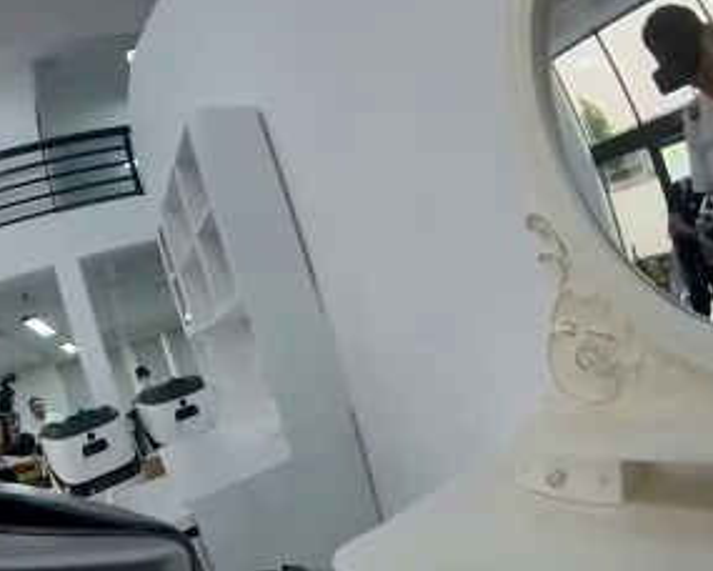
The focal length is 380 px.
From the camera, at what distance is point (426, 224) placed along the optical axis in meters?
0.81

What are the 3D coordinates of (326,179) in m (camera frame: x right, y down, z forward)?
(-0.077, -0.292, 1.058)

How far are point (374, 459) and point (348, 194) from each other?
2.598 feet

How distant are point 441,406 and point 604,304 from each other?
449mm

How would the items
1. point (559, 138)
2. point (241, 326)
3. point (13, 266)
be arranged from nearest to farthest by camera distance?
point (559, 138), point (241, 326), point (13, 266)

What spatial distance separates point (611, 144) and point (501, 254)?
249mm

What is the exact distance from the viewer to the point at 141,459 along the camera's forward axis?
1.93 metres

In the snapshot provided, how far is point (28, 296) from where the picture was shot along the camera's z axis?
10.925ft

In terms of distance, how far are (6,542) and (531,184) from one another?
672mm

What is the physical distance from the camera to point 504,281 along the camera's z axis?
67.4cm

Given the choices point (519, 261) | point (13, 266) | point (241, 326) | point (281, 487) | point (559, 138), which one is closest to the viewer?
point (559, 138)

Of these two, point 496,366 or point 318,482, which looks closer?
point 496,366

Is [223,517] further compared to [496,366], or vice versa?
[223,517]

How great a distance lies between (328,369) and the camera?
3.825 ft

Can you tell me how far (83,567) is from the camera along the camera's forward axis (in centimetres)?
6.2

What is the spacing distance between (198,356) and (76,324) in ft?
5.64

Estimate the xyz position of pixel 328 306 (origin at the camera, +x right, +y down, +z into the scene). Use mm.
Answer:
(-84, 64, 1179)

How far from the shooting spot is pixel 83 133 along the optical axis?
3.15 m

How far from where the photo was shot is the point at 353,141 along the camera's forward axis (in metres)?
0.94

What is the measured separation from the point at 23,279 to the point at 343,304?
3160 millimetres

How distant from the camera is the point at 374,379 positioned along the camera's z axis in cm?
105.5

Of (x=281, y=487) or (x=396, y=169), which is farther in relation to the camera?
(x=281, y=487)

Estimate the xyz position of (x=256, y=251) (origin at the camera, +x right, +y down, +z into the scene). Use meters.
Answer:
(-0.297, -0.108, 1.135)
